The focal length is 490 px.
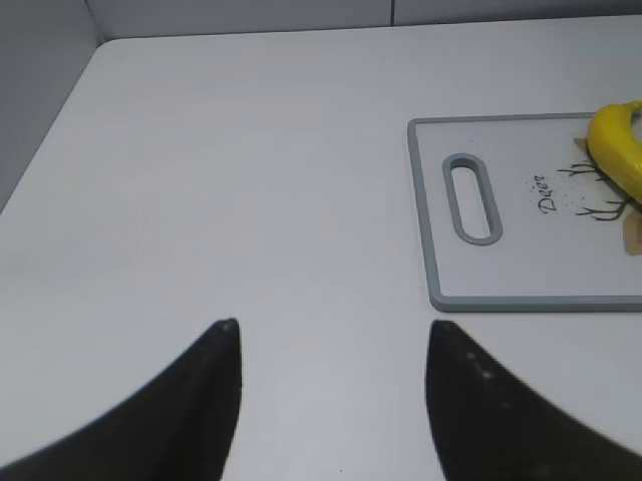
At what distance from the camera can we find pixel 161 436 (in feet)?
0.23

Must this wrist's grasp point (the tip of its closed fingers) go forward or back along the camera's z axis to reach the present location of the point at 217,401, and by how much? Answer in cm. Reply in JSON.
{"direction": "back", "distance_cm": 2.3}

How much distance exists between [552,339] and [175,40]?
22.62 inches

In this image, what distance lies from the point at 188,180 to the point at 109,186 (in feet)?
0.25

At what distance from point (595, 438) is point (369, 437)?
27.2cm

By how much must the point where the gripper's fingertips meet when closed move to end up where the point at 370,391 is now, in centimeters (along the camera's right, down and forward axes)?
(3.0, 8.3, 22.2)

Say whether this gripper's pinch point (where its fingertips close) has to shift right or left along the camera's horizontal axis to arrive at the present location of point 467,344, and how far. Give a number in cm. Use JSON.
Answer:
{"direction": "right", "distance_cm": 2.8}

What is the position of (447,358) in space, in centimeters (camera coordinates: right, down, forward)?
(2.6, 2.8, 10.2)

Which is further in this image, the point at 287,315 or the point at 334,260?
the point at 334,260

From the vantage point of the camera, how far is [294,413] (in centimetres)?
33.5

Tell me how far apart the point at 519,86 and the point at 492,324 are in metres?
0.30

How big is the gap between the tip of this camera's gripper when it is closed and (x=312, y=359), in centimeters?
24.8

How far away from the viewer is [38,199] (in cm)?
48.0

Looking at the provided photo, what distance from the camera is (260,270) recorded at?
412mm

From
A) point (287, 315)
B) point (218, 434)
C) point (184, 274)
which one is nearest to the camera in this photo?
point (218, 434)

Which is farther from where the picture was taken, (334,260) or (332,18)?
(332,18)

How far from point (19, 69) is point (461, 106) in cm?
46.1

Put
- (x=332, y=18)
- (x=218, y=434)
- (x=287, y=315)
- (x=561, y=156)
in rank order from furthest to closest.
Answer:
1. (x=332, y=18)
2. (x=561, y=156)
3. (x=287, y=315)
4. (x=218, y=434)

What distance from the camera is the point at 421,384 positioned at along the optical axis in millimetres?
343

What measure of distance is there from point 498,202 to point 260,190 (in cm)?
21.8

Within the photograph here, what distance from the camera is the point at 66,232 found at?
1.480 feet

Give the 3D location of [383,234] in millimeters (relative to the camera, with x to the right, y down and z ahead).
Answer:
(52, 9, 429)

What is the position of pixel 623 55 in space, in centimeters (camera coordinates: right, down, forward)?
(34.6, -19.6, 57.4)

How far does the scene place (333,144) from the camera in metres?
0.51

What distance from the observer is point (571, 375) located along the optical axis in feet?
1.12

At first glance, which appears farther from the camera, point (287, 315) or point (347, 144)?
point (347, 144)

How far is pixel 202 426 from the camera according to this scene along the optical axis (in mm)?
88
